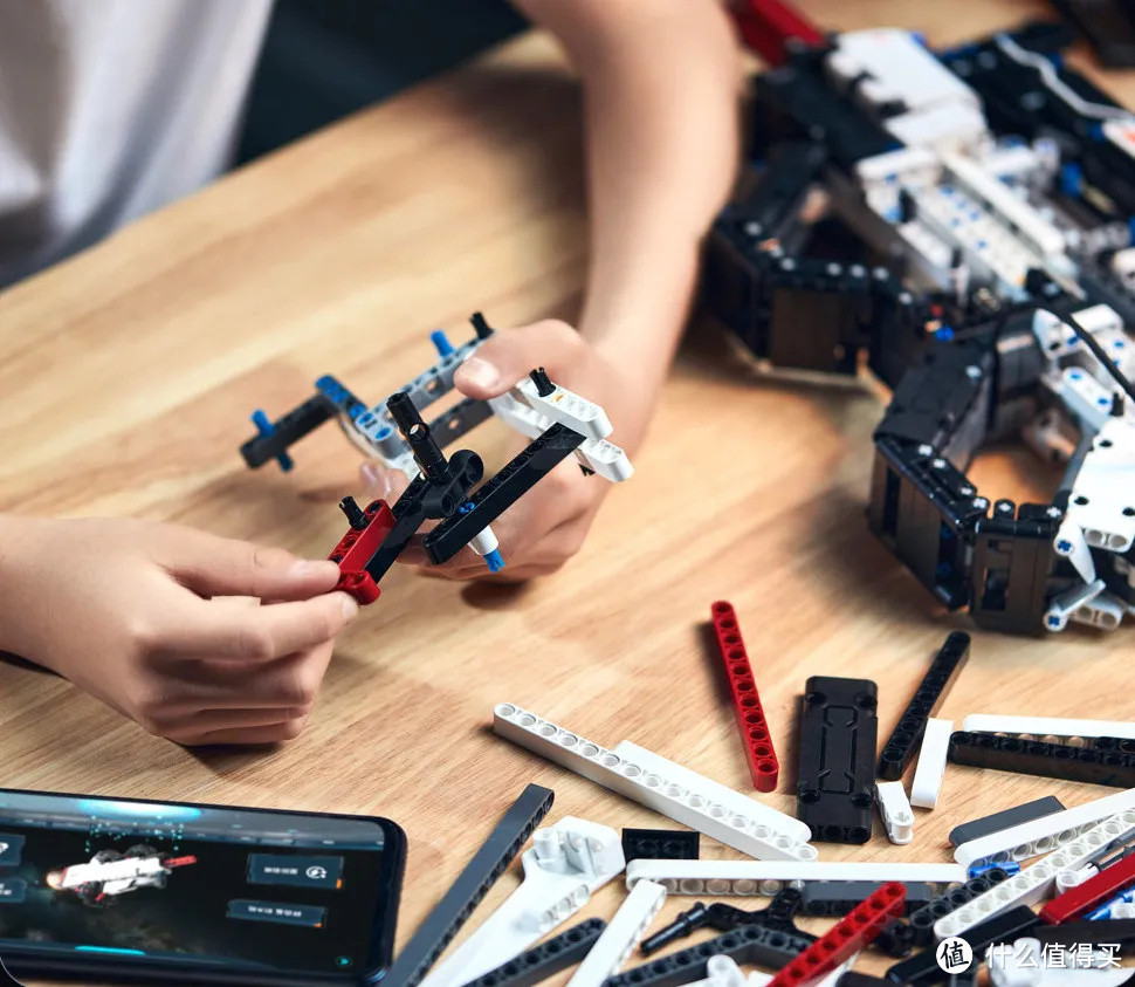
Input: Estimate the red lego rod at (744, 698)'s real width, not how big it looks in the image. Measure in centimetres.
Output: 1.0 centimetres
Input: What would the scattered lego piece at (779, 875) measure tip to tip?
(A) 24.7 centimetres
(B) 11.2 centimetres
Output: (B)
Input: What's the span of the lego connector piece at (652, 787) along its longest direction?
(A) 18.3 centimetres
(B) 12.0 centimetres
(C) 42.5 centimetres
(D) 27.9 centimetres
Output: (B)
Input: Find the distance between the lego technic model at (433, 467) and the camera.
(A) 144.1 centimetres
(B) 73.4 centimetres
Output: (B)
